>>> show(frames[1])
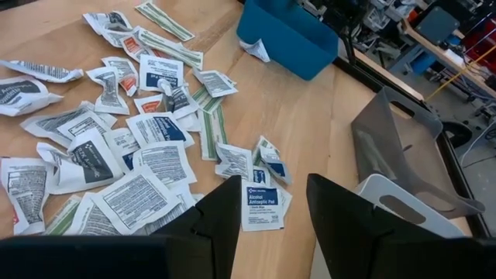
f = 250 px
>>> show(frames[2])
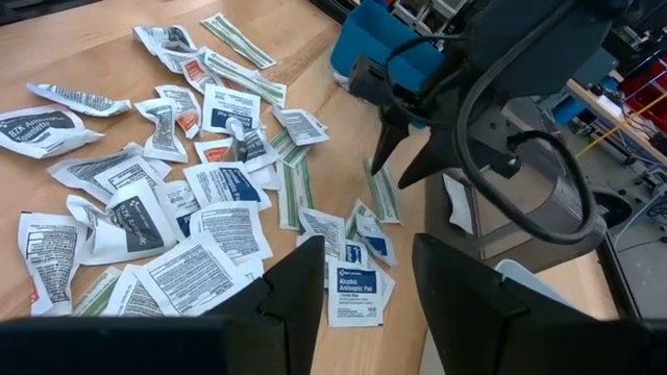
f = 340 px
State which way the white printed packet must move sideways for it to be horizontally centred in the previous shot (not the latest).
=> right
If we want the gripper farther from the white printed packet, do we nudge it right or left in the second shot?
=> right
